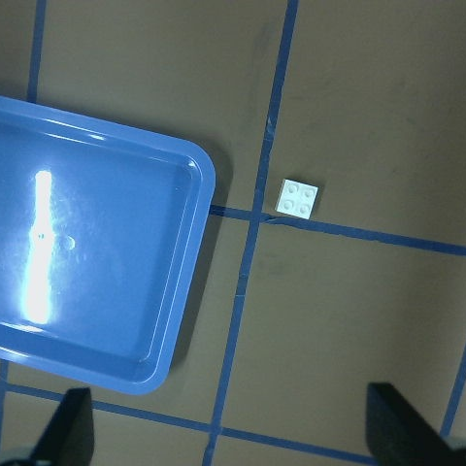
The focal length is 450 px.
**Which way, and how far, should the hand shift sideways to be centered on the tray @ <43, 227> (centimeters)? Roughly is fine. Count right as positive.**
-17

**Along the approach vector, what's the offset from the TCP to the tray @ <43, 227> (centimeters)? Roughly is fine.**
32

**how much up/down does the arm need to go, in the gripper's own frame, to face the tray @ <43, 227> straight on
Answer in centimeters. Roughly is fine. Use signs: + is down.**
-3

